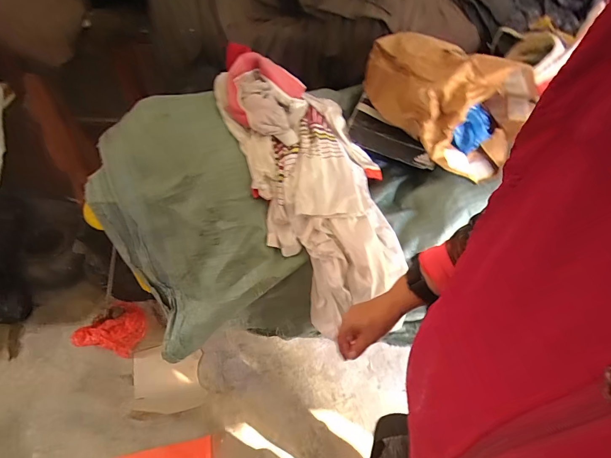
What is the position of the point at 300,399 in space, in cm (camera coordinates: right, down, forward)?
(-1.8, 58.8, 117.8)

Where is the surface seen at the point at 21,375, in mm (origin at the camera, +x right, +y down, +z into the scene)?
(-991, 509, 1176)

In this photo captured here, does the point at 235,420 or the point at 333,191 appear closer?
the point at 333,191

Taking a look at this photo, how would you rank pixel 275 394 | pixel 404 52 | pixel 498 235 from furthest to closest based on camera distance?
pixel 275 394 → pixel 404 52 → pixel 498 235

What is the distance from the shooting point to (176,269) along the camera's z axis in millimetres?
809

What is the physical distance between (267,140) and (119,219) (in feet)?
1.228

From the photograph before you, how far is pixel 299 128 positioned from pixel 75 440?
3.897 ft

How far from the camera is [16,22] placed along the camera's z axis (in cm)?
90.3

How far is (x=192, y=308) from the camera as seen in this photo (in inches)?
32.82

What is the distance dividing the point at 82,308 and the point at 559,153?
169.5 cm

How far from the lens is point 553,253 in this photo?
0.187 meters

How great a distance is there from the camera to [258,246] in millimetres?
739

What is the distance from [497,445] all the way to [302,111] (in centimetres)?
73.8

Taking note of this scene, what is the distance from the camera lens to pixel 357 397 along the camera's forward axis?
47.57 inches

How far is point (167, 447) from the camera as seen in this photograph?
3.510 ft

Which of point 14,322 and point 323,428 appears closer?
point 323,428

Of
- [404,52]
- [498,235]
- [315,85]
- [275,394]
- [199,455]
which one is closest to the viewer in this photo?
[498,235]

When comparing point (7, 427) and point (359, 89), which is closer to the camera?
point (359, 89)

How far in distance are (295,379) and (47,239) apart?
1.169 m

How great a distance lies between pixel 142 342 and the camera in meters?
1.268

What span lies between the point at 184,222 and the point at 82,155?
0.556m

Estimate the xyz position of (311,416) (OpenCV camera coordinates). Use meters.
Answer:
(0.019, 0.629, 1.150)

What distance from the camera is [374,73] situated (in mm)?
761
